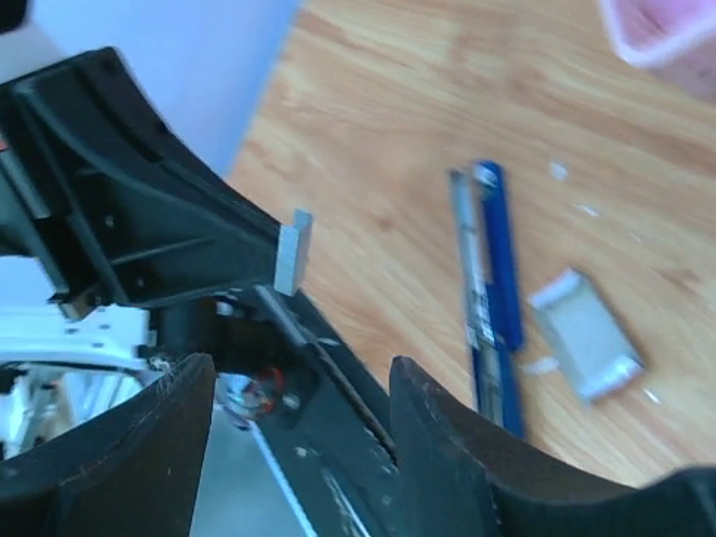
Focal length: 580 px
Find the real distance, not the image one, between the spot at pixel (487, 212) and the spot at pixel (83, 528). (Unit: centimeters) Answer: 40.7
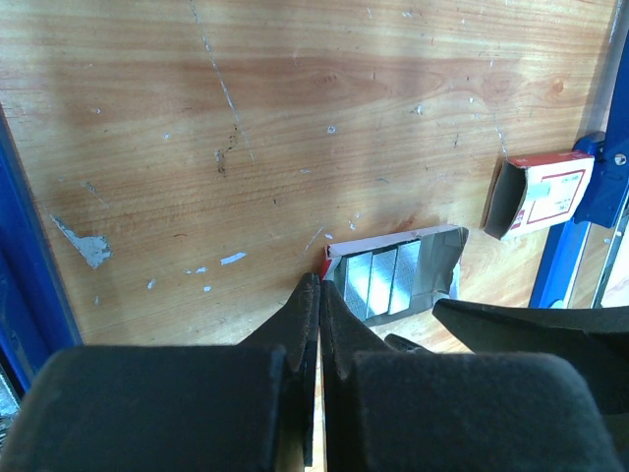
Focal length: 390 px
Find the real distance, not the image one, between the spot at pixel (516, 144) and the spot at pixel (145, 235). (Unit: centimeters) Answer: 17.3
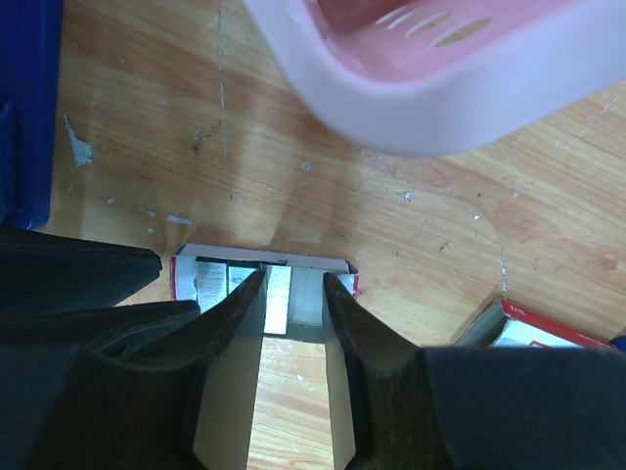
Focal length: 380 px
Find the real distance, not the image one, between the spot at pixel (226, 31) and the spot at pixel (230, 315). (Unit: centimeters) Answer: 8.6
